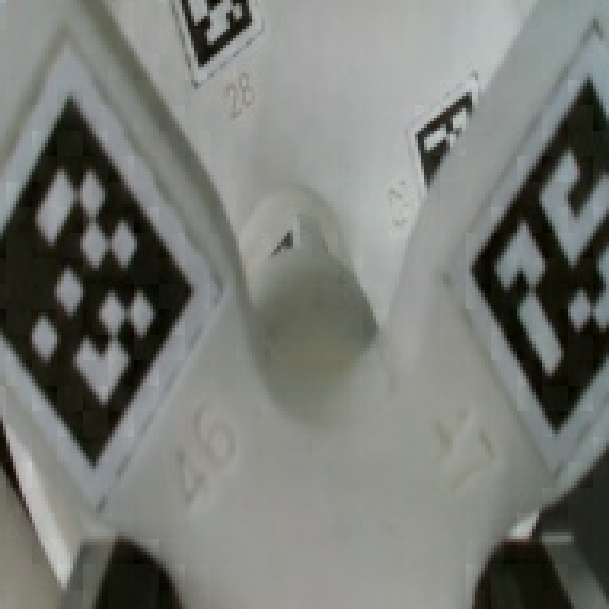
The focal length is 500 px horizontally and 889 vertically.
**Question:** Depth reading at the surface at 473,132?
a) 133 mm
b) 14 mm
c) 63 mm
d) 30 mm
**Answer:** c) 63 mm

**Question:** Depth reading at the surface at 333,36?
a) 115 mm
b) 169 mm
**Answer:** b) 169 mm

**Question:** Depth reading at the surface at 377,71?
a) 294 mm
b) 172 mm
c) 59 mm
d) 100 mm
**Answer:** b) 172 mm

